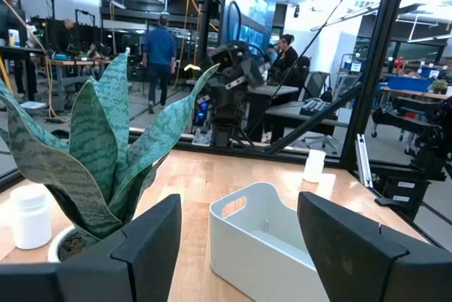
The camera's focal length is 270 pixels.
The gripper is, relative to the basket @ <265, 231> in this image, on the left.
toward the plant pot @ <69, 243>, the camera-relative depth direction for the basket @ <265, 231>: closer
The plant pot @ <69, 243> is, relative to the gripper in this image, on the left.
